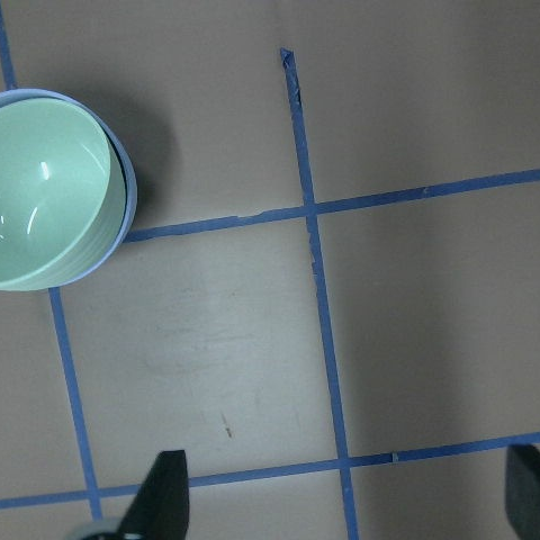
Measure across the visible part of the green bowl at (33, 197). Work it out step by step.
Actual span ~ 14.3 cm
Edge pixels: (32, 99), (32, 289)
Span in pixels = 289 - 99 = 190 px
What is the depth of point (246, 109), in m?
0.45
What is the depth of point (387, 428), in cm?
48.6
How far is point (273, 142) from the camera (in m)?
0.45
